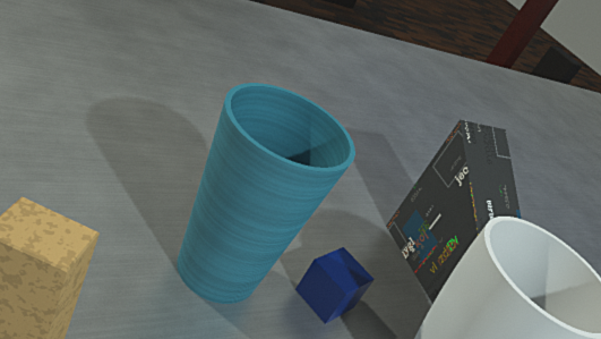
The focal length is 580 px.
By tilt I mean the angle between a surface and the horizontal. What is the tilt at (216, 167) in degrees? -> 85 deg
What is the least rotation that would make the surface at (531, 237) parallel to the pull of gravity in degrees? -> 2 deg
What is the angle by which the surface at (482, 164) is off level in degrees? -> 32 deg
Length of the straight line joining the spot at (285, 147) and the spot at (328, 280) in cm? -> 8.6 cm
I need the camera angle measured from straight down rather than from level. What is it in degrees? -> 59 deg
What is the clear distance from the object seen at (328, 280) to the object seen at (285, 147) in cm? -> 2.3 cm
